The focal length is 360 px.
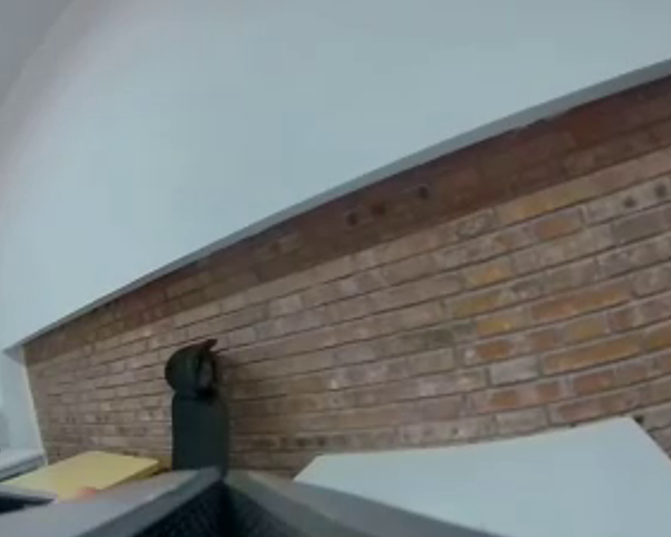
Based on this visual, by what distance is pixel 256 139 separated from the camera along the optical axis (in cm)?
91.2

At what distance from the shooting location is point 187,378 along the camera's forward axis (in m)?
0.901

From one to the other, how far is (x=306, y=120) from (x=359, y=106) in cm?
13.3

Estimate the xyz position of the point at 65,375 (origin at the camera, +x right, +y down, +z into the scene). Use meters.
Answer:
(-1.362, 0.546, 1.463)

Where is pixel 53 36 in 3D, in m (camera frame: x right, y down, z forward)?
(-1.399, -1.291, 1.379)

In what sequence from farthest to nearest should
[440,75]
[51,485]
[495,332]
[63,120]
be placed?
[63,120], [51,485], [495,332], [440,75]

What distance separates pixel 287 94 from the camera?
88.1 cm

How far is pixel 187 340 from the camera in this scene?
1.153 m

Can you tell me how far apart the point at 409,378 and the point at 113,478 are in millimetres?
1066

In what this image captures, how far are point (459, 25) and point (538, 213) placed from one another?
44.0 cm

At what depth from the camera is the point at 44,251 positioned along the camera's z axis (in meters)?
1.321

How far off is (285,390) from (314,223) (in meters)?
0.485

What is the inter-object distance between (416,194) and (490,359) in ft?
1.386

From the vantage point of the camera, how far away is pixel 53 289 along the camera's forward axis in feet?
4.210

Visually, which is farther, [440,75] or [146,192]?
[146,192]

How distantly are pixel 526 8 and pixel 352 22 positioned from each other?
0.393m

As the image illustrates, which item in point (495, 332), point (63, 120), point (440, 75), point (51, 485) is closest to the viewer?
point (440, 75)

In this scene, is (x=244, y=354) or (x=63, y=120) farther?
(x=63, y=120)

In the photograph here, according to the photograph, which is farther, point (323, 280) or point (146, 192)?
point (146, 192)

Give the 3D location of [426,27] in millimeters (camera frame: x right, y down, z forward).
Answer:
(222, -537, 758)

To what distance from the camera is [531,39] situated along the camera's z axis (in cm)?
68.0

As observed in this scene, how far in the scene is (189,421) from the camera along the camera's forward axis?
0.959 m

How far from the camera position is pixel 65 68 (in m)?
1.310
